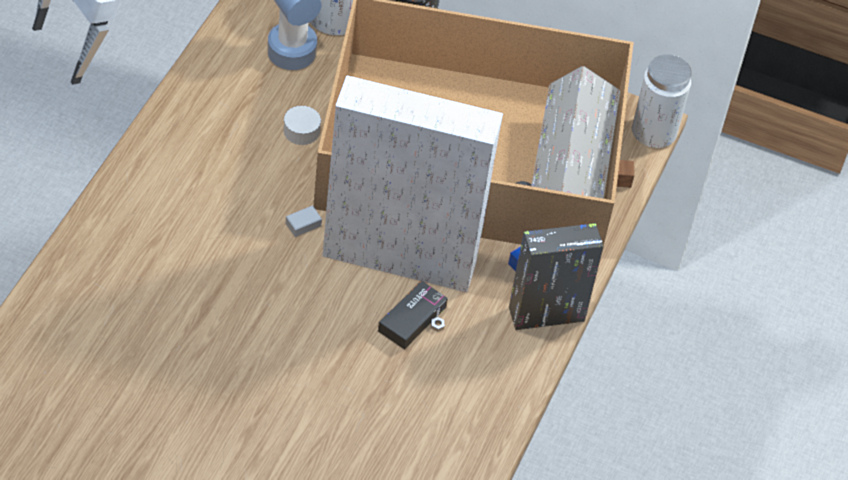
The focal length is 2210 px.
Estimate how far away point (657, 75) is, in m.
3.062
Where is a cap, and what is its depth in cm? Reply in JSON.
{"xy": [302, 125], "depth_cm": 309.2}
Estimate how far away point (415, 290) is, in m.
2.934
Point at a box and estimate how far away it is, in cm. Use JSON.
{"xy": [577, 134], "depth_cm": 301.8}
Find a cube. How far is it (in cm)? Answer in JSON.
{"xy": [625, 174], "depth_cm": 308.7}
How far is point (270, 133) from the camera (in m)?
3.111
